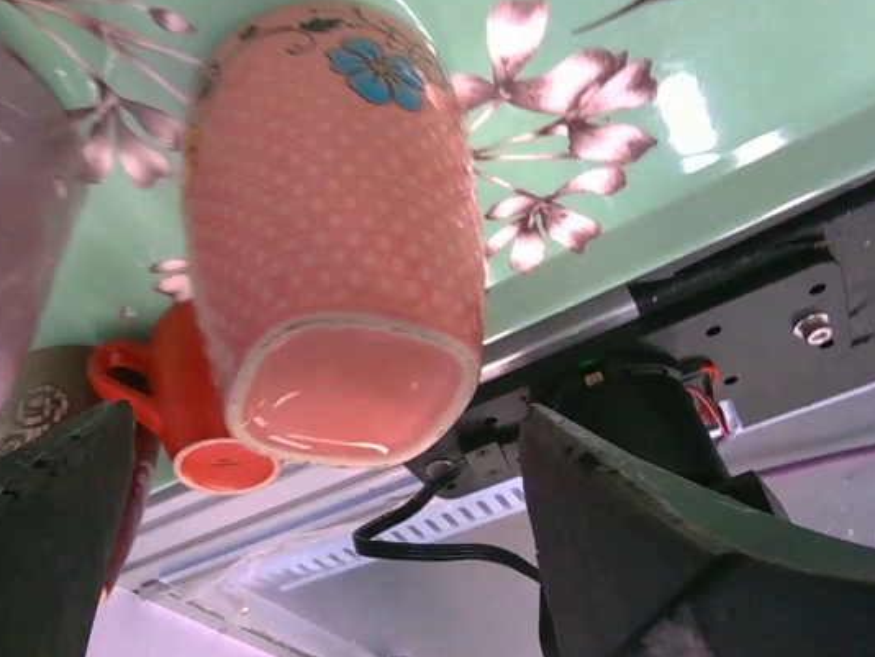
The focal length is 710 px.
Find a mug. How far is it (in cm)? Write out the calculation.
Pixel: (220, 467)
Edge pixels: (140, 342), (223, 493)
Size in pixels = √((223 − 140)² + (493 − 342)²) = 172 px
True size ≈ 6.5 cm
Distance = focal length × true size ÷ size in pixels = 710 × 6.5 ÷ 172 = 26.8 cm
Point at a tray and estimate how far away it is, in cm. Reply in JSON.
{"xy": [805, 49], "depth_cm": 20.7}
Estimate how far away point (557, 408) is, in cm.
30.0
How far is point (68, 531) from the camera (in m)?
0.111
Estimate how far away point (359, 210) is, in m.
0.142
